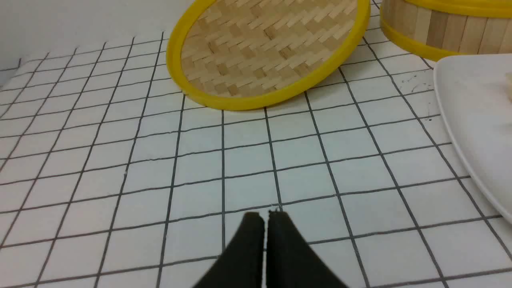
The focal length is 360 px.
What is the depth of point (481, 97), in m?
0.36
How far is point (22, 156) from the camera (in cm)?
36.9
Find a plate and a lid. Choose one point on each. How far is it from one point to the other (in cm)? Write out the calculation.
Plate: at (472, 132), depth ≈ 32.3 cm
Lid: at (268, 51), depth ≈ 43.1 cm
Difference in the image plane ≈ 20.5 cm
Depth difference = 43.1 - 32.3 = 10.8 cm
Straight-line distance = sqrt(difference in the image plane^2 + depth difference^2) = sqrt(20.5^2 + 10.8^2) = 23.2 cm
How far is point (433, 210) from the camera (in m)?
0.27
